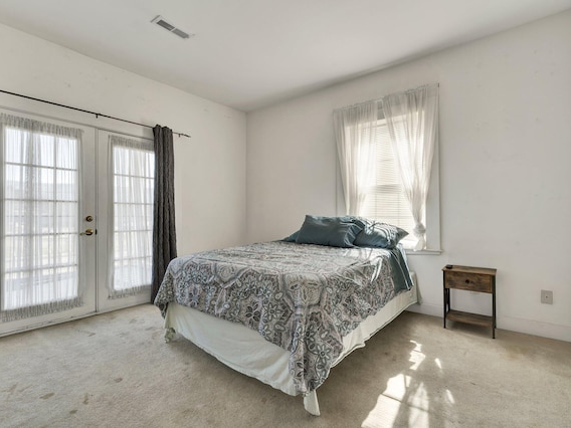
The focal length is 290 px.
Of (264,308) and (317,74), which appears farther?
(317,74)

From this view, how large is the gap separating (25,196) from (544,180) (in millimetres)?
4692

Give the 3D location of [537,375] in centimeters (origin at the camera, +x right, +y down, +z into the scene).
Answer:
(166, 107, 200)

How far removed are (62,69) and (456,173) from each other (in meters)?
4.17

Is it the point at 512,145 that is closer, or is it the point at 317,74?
the point at 512,145

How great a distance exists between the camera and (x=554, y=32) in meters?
2.60

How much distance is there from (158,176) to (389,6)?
117 inches

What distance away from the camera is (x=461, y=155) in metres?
3.02

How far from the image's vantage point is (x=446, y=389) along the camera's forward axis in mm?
1830

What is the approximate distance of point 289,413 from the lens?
1.58 metres

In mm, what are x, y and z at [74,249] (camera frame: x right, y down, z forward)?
(-2212, 374, 2935)

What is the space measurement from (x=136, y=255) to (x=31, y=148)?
151cm

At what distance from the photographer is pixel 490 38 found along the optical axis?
288 cm

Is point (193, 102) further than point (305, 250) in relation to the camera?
Yes

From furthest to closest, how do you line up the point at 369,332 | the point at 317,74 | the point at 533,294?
the point at 317,74, the point at 533,294, the point at 369,332

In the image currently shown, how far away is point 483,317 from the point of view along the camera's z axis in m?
2.77

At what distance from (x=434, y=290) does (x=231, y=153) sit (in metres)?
3.43

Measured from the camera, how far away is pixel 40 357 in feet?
7.07

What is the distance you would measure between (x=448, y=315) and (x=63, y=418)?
3.02 meters

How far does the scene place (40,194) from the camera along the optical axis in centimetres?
269

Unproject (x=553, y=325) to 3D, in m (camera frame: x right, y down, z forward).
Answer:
(2.28, 0.95, 2.59)

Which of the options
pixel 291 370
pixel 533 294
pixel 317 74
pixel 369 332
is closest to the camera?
pixel 291 370

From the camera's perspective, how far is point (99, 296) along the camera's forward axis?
10.3 ft
